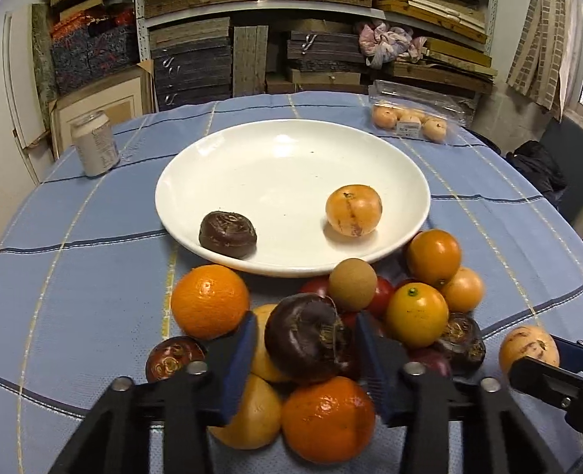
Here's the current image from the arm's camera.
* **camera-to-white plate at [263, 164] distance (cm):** 29.9
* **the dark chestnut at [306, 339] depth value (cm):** 10.4
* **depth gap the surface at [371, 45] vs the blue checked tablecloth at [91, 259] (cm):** 79.0
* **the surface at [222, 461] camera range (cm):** 10.3
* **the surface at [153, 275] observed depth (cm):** 19.3
